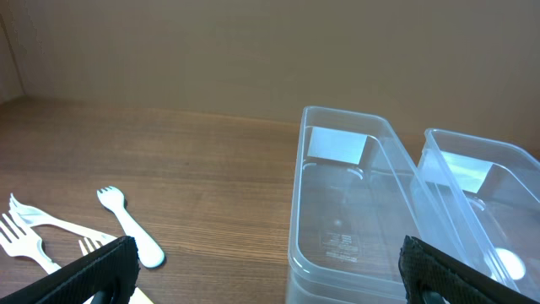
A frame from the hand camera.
Which side of centre would the white handle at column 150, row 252 appear on in a copy of this photo wrongly mirrored left-to-right once, right or left? -> Right
If this image were rotated 180 degrees, which side of the white handle would the gripper be on, right or left? -> Left
